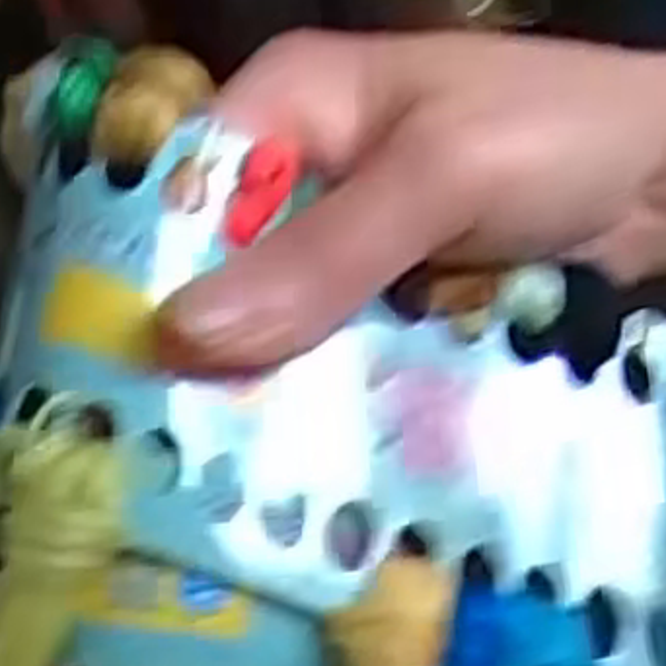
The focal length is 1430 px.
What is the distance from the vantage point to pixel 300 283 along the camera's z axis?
0.895 ft

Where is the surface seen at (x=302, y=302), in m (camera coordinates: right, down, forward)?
(-0.006, -0.006, 0.272)

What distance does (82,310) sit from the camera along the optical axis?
0.268 meters

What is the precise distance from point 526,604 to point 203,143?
4.27 inches

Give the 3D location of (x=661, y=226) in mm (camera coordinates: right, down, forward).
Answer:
(74, -24, 322)

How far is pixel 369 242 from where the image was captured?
27.7 centimetres

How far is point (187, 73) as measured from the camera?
28.6 cm

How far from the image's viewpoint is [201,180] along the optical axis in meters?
0.279

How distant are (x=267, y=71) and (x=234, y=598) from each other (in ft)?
0.340

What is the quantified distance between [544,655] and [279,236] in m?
0.094

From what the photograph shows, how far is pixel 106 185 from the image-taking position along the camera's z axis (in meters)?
0.274

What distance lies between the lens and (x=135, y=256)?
27.3 centimetres

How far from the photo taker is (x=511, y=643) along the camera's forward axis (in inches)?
10.71

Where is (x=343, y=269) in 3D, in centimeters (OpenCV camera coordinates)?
(0.2, -1.2, 27.6)

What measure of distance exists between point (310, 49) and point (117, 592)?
4.54 inches

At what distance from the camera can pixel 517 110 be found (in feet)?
0.938
